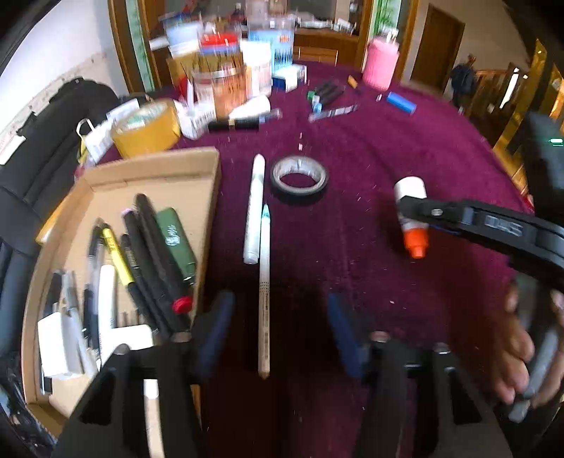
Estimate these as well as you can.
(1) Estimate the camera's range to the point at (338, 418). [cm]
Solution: 11.4 cm
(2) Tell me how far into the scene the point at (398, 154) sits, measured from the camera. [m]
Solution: 0.272 m
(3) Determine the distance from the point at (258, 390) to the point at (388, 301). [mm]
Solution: 127 mm
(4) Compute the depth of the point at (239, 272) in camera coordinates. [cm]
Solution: 17.5 cm
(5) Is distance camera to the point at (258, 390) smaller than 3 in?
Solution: no
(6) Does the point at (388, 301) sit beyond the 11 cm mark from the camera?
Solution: yes
